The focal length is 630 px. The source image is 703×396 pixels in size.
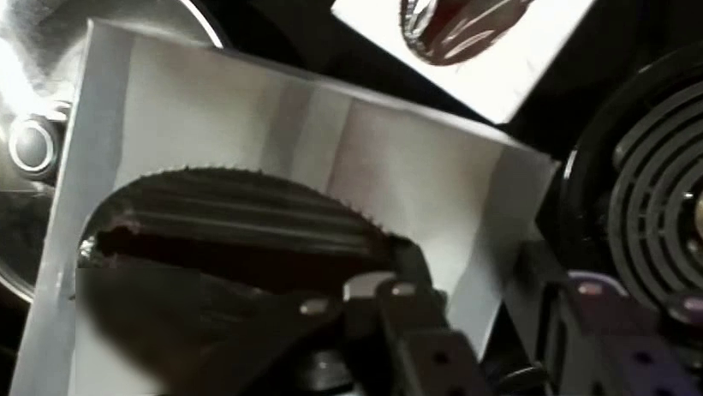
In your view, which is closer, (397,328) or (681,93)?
(397,328)

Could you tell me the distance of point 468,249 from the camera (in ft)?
0.565

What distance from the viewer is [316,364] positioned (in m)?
0.117

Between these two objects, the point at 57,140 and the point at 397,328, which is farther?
the point at 57,140

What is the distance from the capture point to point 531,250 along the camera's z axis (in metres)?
0.160

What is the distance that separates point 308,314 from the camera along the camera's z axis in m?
0.121

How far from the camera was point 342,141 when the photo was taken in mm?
175

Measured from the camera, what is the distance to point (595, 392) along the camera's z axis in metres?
0.108

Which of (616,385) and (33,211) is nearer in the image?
(616,385)

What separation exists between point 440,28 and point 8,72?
1.141ft

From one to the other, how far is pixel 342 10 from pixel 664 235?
265mm

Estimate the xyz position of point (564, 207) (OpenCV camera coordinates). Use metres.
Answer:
(0.152, 0.006, 0.449)

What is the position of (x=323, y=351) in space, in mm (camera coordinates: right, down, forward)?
(-5, 29, 118)

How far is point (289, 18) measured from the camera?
0.482m

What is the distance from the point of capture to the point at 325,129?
0.176 meters

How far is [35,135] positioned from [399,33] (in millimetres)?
246

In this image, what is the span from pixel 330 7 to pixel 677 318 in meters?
0.396

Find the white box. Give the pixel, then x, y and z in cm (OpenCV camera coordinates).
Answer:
(515, 77), at (8.5, -6.2, 32.6)
